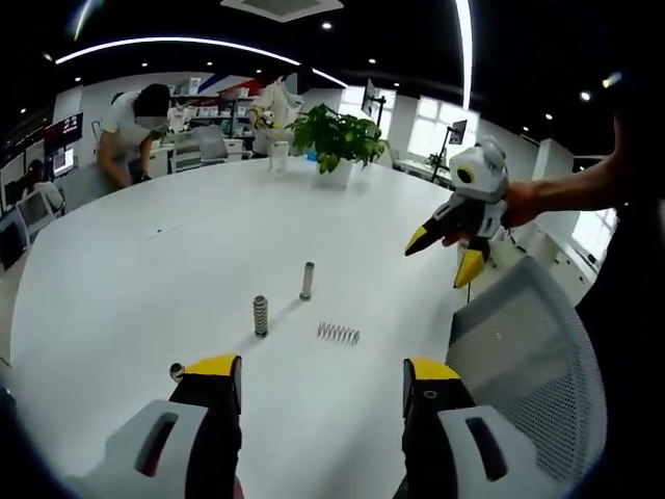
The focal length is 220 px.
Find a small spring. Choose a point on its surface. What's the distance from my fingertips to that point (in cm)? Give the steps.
Where the fingertips would meet: pixel (333, 361), depth ≈ 11.6 cm
Small spring: pixel (328, 332), depth ≈ 26.4 cm
Ahead = object depth - fingertip depth = 26.4 - 11.6 = 14.8 cm
Right of the fingertips ≈ -0.1 cm
Down from the fingertips ≈ 3.3 cm
Total distance = √(ahead² + right² + down²) = √(14.8² + (-0.1)² + 3.3²) = 15.2 cm
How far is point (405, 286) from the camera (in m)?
0.371
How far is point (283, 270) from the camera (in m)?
0.355
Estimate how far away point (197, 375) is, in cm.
6.8
